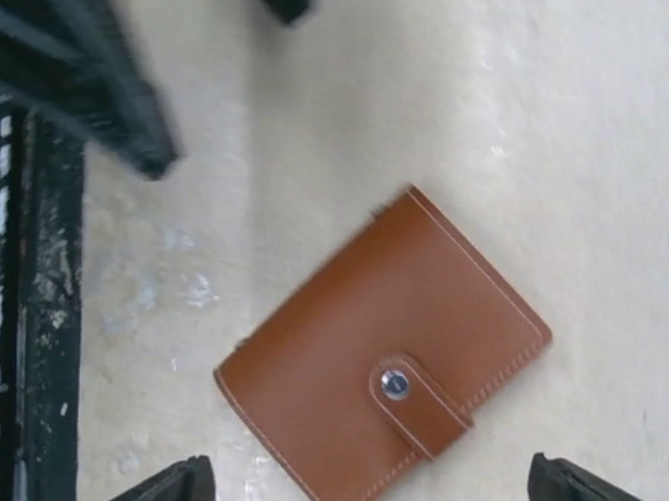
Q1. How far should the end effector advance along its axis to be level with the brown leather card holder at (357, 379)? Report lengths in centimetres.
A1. 6.5 centimetres.

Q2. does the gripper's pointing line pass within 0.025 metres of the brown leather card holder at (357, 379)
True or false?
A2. False.

